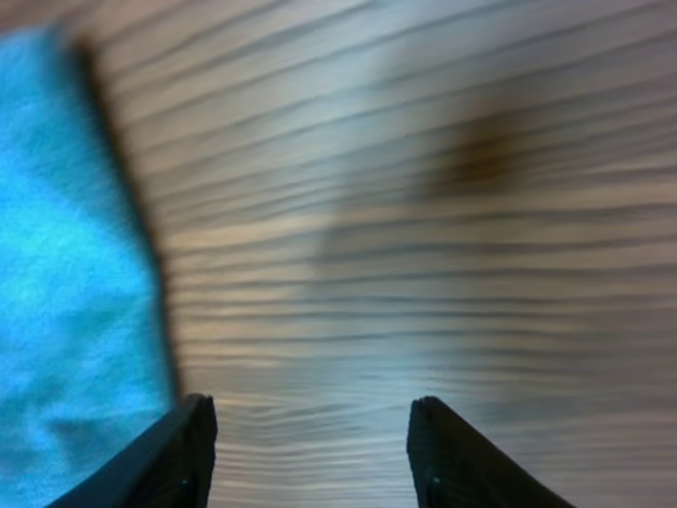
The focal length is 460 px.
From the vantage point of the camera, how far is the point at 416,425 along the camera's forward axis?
91 mm

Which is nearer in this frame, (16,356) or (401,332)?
(401,332)

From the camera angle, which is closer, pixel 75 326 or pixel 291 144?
pixel 291 144

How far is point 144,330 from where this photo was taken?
17.0cm

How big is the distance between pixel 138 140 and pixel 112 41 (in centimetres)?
3.1

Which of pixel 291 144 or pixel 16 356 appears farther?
pixel 16 356

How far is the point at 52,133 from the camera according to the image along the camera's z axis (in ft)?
0.480

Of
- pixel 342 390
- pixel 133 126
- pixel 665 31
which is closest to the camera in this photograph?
pixel 665 31

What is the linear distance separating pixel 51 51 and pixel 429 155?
123 millimetres

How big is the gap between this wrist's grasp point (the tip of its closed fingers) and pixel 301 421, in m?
0.087

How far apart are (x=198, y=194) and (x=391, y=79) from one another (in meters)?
0.071

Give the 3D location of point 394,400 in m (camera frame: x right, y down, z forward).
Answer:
(0.020, 0.052, 0.165)

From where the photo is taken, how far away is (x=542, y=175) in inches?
5.16

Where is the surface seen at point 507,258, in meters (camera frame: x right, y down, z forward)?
(0.050, 0.001, 0.141)

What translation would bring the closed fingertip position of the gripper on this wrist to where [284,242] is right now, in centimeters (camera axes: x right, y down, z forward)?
(-1.2, -3.8, 5.6)

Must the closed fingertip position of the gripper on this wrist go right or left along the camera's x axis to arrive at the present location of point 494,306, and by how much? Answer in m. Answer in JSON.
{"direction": "right", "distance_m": 0.055}

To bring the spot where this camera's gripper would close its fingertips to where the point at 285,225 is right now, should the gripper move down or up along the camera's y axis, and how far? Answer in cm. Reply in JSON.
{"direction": "up", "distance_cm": 4.4}

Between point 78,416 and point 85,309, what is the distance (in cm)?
5.6

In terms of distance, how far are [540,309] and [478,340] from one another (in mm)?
21

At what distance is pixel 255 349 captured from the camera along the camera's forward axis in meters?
0.168

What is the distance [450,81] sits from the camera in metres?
0.126

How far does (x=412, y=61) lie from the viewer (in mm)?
126

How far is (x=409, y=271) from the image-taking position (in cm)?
14.7

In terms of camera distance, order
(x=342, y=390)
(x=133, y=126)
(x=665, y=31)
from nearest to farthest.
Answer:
(x=665, y=31) < (x=133, y=126) < (x=342, y=390)

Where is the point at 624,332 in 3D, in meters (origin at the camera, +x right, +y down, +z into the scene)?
(0.086, 0.024, 0.143)

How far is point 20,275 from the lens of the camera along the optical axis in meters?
0.170

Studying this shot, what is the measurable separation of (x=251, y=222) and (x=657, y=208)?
0.386ft
